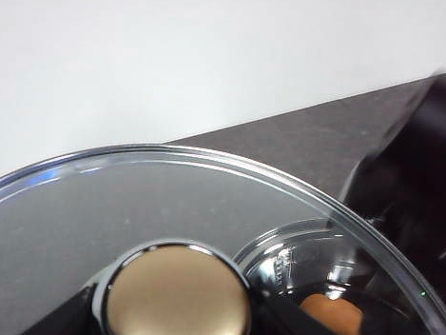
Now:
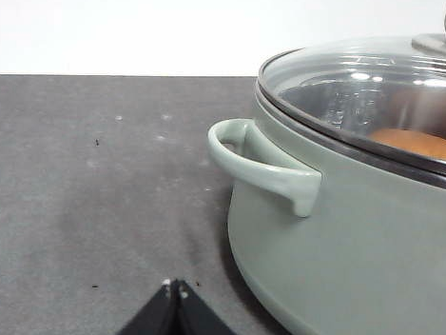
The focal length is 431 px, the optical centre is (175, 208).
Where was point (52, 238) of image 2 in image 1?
out of view
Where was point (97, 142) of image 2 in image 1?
hidden
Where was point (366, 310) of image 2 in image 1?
out of view
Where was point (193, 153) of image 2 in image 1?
hidden
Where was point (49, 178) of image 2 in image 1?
hidden
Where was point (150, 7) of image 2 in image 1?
[135, 108]
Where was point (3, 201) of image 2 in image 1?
out of view
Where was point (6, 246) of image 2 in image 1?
out of view
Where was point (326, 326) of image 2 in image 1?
out of view
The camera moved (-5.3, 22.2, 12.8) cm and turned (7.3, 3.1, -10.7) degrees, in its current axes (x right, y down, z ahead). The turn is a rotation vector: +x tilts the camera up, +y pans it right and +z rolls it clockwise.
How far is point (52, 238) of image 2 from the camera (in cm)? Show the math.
In image 1: out of view, so can't triangulate
Estimated depth ≈ 34.9 cm
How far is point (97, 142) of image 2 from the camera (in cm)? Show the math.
In image 1: hidden, so can't triangulate
Estimated depth ≈ 51.0 cm
